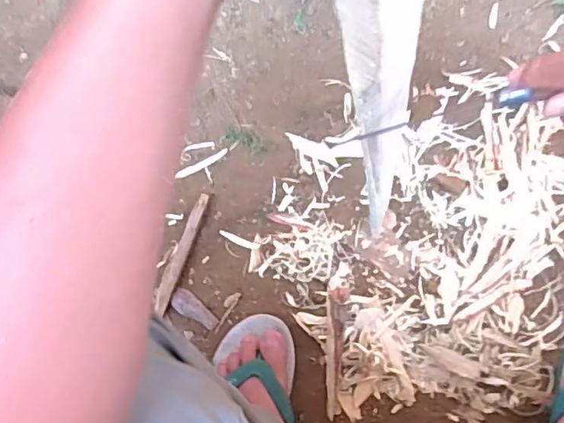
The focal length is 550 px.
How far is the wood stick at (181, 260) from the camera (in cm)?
68.5
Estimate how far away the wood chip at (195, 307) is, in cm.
69.7
